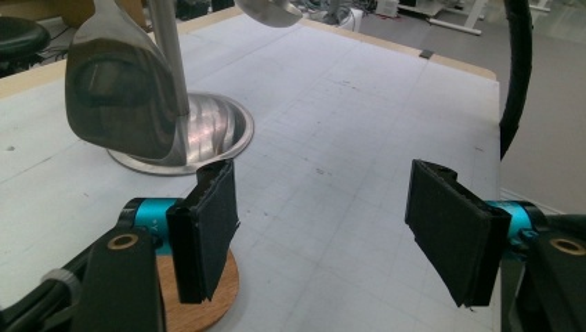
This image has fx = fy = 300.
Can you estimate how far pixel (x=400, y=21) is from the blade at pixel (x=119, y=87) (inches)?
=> 121.3 in
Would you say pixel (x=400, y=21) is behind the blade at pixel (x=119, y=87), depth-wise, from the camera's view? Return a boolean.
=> True
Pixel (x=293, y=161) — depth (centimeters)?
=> 29.7 cm
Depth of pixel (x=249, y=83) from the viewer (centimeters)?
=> 40.3 cm
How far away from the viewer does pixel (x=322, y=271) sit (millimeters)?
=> 213 mm
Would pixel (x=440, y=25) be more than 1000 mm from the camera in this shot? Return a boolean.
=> True
